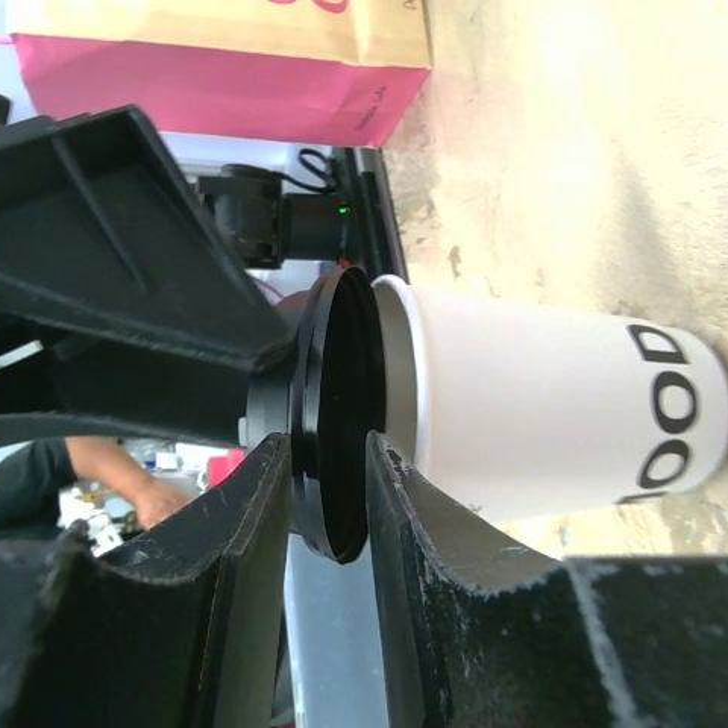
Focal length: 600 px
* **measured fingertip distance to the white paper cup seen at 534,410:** 6.1cm
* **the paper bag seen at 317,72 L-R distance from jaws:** 0.9cm to the left
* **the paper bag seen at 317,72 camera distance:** 40.0cm
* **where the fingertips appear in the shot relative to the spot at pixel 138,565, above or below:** above
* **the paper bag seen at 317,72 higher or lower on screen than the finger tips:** higher
